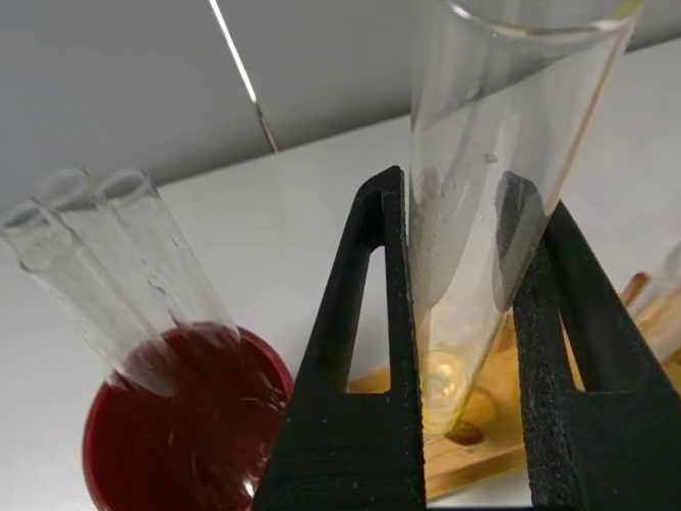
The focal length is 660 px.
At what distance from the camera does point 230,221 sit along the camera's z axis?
397 millimetres

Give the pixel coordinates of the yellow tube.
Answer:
(510, 107)

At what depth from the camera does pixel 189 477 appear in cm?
28.5

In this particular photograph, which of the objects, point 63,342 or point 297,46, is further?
point 63,342

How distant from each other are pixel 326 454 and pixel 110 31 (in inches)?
11.47

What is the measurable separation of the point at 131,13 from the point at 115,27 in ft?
0.04

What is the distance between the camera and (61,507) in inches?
13.51

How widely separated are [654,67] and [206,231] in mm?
297

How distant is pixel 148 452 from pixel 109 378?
3.6 cm

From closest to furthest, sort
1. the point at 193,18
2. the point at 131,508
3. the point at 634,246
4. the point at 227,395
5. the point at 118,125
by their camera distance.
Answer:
the point at 131,508, the point at 227,395, the point at 193,18, the point at 634,246, the point at 118,125

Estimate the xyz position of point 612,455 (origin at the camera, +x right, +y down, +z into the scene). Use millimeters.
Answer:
(30, 22, 72)

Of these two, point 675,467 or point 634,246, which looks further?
point 634,246

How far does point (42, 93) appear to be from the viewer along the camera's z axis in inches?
13.42

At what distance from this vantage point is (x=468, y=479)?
11.99 inches

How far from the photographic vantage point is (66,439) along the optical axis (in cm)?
35.7

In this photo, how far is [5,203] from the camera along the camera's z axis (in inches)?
16.00

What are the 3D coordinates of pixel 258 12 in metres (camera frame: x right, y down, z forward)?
(-0.040, -0.121, 0.324)

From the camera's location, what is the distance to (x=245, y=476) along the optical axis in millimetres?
278
